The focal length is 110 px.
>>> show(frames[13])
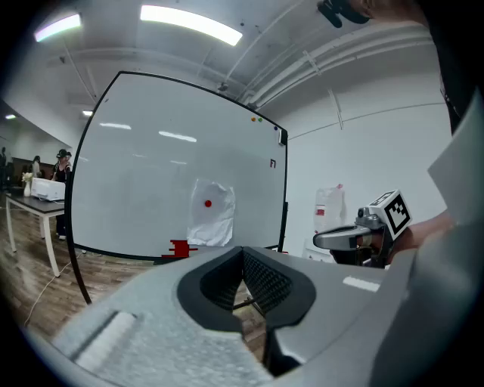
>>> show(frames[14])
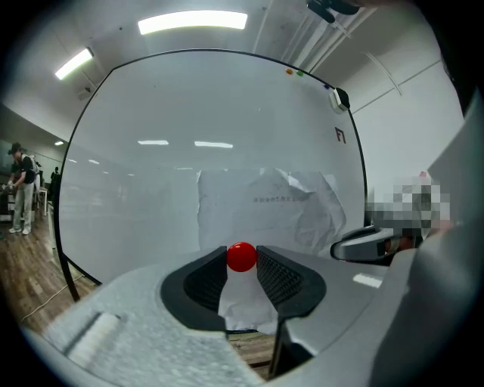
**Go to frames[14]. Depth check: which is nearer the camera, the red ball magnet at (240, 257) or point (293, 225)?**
Looks like the red ball magnet at (240, 257).

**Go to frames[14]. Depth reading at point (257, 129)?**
Approximately 0.26 meters.

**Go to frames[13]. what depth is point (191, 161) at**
About 0.49 meters.

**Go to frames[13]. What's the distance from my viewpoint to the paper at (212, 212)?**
I'd say 0.53 meters.

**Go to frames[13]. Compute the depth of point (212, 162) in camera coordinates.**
I'd say 0.54 meters.

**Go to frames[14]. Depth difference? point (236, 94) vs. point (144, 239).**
Around 0.06 meters deeper.

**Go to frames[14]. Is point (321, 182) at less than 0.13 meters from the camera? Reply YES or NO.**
NO

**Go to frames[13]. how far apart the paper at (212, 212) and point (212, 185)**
Close to 0.13 meters.

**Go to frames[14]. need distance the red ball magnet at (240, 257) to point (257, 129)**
I get 0.27 meters.

